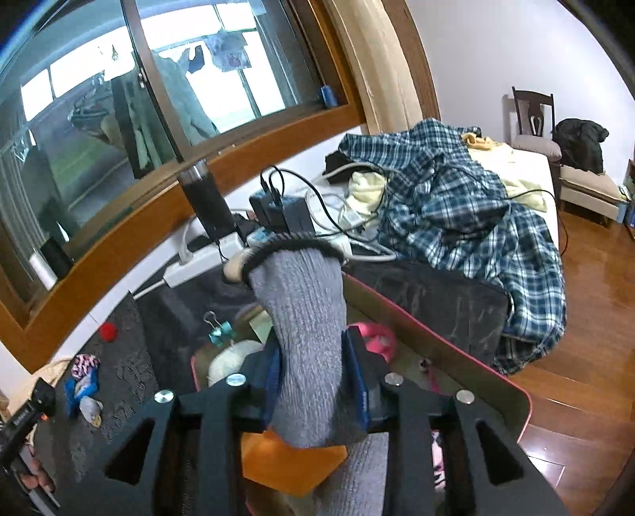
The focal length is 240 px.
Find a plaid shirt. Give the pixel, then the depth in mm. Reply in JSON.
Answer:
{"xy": [476, 206], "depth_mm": 270}

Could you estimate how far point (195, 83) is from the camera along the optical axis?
0.580m

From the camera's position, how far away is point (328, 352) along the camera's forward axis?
0.100 m

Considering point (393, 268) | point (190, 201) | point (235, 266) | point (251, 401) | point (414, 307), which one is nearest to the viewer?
point (251, 401)

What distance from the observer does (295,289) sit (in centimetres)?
10.4

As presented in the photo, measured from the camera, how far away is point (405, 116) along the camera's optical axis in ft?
2.932

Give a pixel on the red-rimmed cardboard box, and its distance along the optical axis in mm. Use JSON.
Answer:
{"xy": [437, 349], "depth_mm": 161}

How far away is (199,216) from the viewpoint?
0.453 m

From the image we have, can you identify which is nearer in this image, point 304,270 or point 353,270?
point 304,270

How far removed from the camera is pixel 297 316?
0.102 metres

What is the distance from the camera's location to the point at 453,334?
0.203 metres

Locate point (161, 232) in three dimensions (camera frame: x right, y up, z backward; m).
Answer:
(-0.395, 0.102, -0.547)

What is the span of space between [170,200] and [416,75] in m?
1.978

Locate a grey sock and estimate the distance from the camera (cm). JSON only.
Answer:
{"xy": [302, 302], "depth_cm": 10.4}

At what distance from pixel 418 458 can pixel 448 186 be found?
428mm

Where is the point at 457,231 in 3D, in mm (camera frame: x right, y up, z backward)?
(206, 57, -301)

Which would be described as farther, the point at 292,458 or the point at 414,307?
the point at 414,307

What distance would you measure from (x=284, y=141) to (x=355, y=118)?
436mm

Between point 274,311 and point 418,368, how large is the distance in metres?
0.154

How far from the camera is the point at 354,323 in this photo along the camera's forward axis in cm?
24.7
